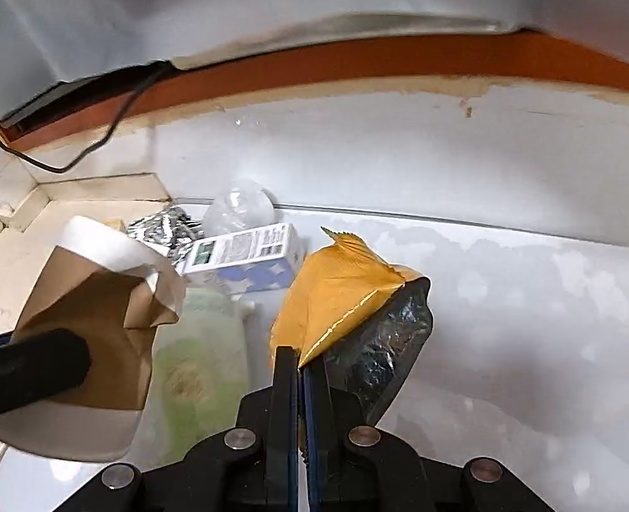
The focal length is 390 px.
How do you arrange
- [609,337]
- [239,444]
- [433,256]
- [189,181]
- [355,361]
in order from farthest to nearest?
1. [189,181]
2. [433,256]
3. [609,337]
4. [355,361]
5. [239,444]

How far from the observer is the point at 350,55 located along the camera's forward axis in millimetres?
241

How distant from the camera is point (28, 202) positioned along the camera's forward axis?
0.63 m

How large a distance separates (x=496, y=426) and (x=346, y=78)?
0.25 metres

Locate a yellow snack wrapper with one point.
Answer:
[341, 292]

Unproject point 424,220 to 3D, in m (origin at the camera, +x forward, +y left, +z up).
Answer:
(0.324, -0.094, 0.030)

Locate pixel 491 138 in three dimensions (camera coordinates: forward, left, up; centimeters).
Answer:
(24.5, -12.4, 8.2)

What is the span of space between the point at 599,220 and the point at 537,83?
0.12m

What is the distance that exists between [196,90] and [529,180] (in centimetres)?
28.5

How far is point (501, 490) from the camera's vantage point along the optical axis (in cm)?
5.8

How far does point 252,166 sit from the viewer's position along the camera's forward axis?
0.37m

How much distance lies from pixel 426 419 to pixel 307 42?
0.827ft

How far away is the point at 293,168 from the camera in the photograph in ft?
1.13

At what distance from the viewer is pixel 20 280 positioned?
1.630 feet

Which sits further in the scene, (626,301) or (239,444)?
(626,301)

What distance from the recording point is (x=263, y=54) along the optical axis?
26.6 centimetres

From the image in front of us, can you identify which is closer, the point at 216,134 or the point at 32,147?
the point at 216,134

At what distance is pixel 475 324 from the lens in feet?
0.81
